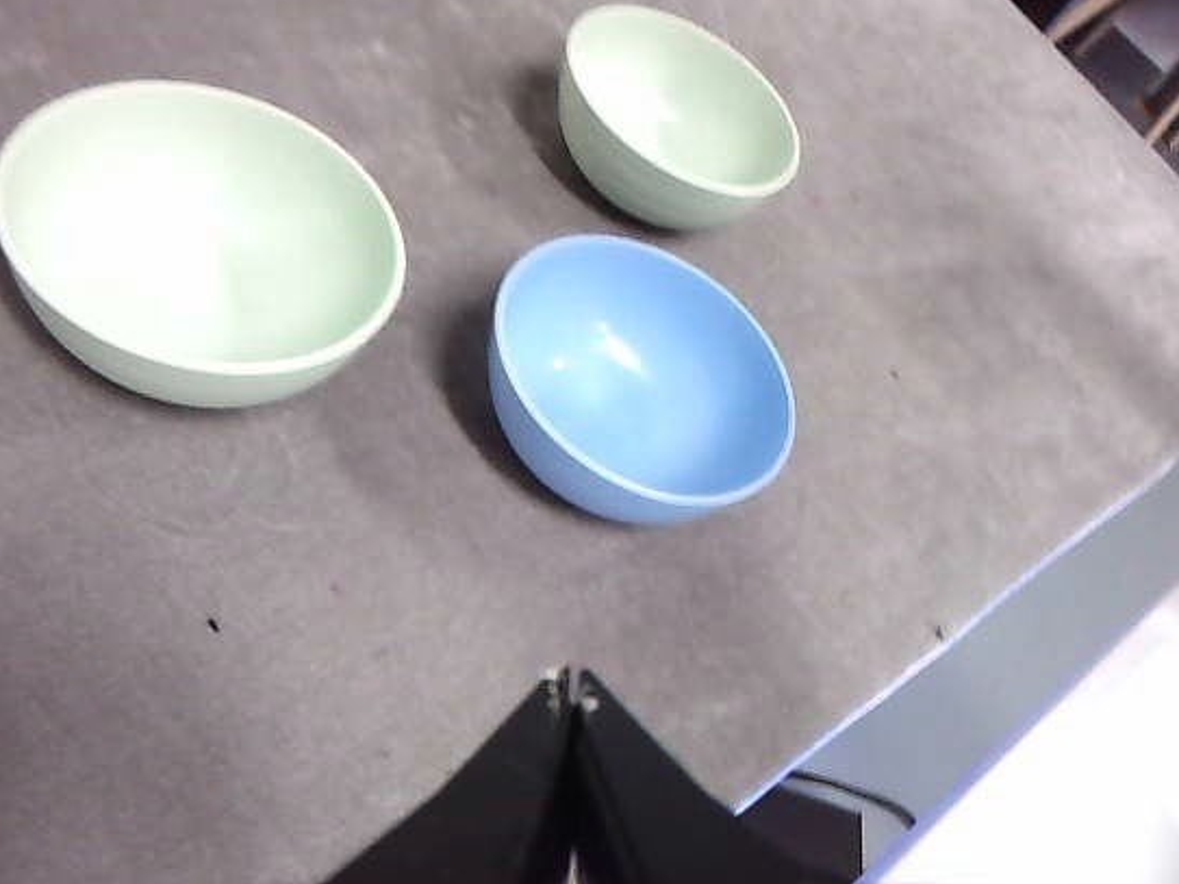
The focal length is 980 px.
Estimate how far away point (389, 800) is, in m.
0.328
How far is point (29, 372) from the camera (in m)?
0.355
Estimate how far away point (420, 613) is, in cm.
36.7
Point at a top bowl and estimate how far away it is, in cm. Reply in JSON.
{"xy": [676, 124], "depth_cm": 57.8}
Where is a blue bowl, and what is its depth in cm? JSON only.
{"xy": [643, 396], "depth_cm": 45.8}
